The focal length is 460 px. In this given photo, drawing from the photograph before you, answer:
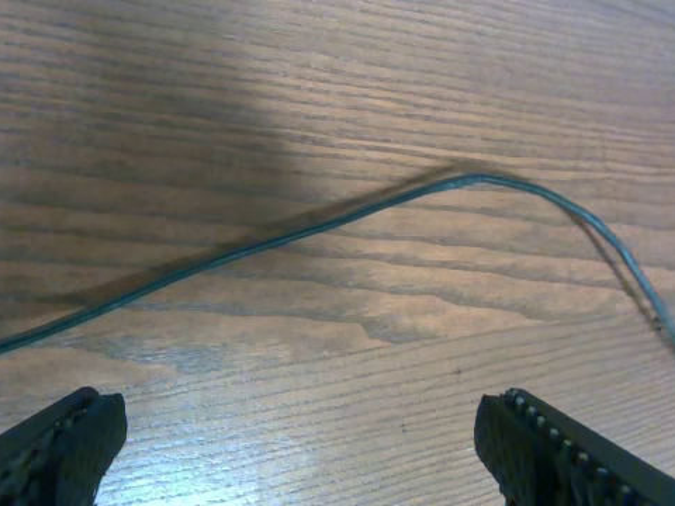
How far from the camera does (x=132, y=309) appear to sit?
15.8 centimetres

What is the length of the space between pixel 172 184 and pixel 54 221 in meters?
0.04

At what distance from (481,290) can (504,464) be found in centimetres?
14.2

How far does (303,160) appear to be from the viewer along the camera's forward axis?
0.20 m

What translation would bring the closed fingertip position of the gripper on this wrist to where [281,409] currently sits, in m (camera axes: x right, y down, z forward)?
(-0.014, 0.028, 0.084)

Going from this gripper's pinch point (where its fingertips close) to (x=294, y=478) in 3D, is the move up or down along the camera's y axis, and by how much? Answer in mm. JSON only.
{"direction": "down", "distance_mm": 54}

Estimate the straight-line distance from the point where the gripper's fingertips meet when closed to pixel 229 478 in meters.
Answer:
0.09

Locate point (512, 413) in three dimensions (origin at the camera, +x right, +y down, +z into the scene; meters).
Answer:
(0.035, 0.032, 0.093)

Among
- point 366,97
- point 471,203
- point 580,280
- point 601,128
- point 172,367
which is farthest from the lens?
point 601,128

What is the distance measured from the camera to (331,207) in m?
0.20

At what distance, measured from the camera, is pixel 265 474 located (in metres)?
0.17

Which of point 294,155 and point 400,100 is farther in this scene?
point 400,100

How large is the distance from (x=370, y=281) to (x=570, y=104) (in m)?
0.18

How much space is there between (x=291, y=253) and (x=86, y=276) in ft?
0.26

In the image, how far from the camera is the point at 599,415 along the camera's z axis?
0.847 ft

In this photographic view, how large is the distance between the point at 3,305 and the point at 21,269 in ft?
0.04

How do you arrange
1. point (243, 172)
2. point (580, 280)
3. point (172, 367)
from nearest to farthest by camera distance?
point (172, 367) → point (243, 172) → point (580, 280)

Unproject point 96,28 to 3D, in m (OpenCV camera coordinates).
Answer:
(-0.091, -0.085, 0.166)

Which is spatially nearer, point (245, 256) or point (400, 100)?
point (245, 256)

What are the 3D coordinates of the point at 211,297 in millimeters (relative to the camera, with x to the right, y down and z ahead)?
(-48, 17, 172)

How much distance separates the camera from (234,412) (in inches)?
6.68

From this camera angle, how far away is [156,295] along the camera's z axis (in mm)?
163

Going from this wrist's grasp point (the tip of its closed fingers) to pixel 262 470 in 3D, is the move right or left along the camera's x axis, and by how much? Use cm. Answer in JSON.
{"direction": "left", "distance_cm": 2.1}

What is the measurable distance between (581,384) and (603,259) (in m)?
0.07

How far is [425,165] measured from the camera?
228mm

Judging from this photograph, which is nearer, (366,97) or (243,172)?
(243,172)

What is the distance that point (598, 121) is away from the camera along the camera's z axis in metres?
0.29
